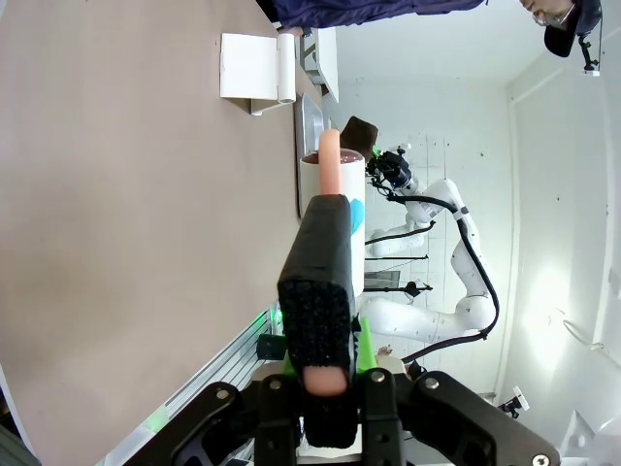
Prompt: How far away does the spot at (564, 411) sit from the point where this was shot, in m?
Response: 2.199

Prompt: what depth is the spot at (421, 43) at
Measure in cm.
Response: 271.6

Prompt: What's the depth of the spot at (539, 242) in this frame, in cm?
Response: 291.7

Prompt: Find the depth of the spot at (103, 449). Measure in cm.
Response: 22.3

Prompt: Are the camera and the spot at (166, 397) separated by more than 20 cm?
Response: Yes

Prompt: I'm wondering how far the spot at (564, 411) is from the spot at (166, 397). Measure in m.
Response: 3.130

